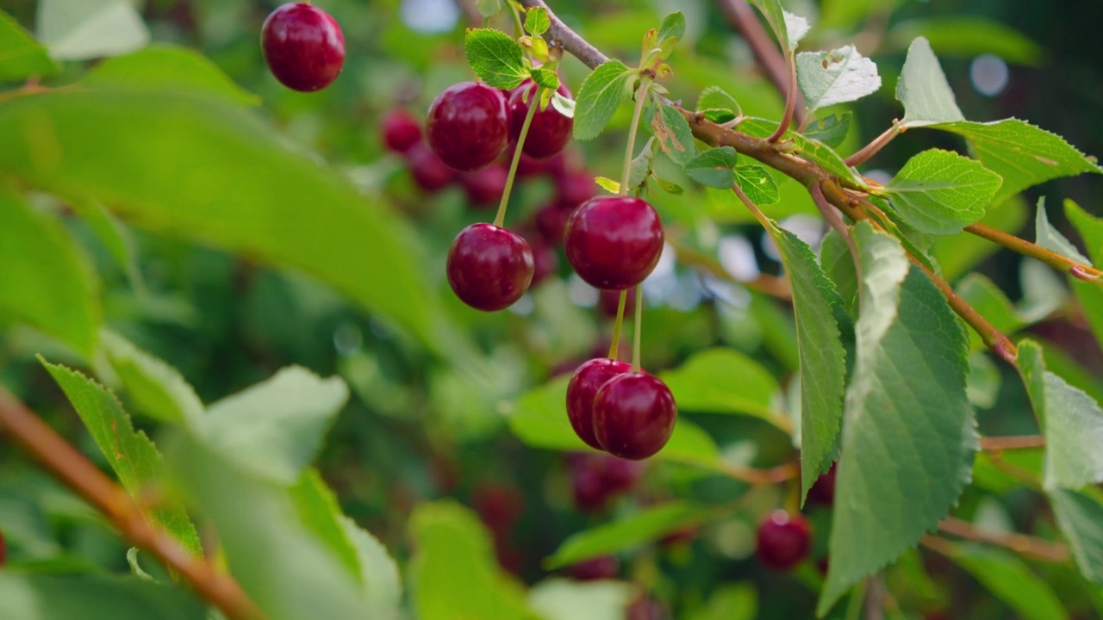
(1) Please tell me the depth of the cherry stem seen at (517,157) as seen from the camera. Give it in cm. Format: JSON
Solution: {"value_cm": 29.3}
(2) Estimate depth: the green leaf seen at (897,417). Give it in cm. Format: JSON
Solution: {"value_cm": 23.0}
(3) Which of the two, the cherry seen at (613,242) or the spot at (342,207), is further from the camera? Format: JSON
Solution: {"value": "cherry seen at (613,242)"}
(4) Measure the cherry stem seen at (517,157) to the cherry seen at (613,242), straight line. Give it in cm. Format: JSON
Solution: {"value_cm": 3.9}
